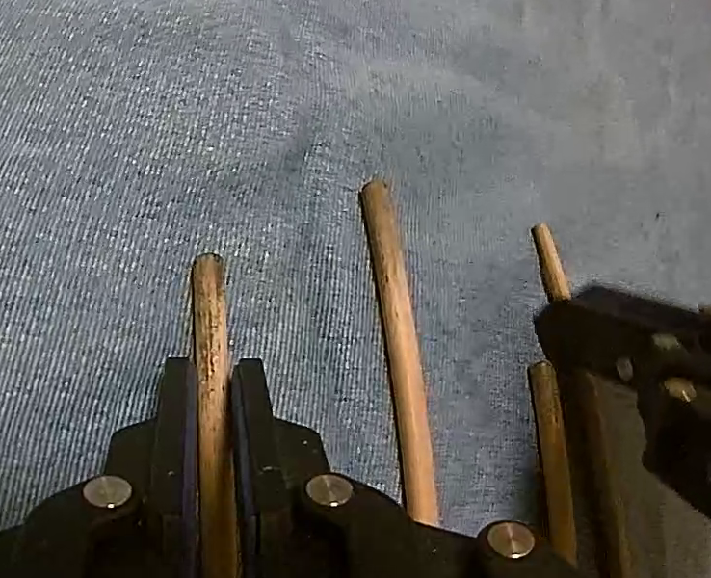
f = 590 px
### Is the gap between the camera and the blue cloth near [108, 66] smaller than 26 centimetres? Format: JSON
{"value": true}

### which is deeper the loose thick stick near [397, 336] or the surface at [8, 368]
Format: JSON
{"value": "loose thick stick near [397, 336]"}

### Point to a weathered chopstick, then give the depth in cm. Format: JSON
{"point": [209, 327], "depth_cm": 12}

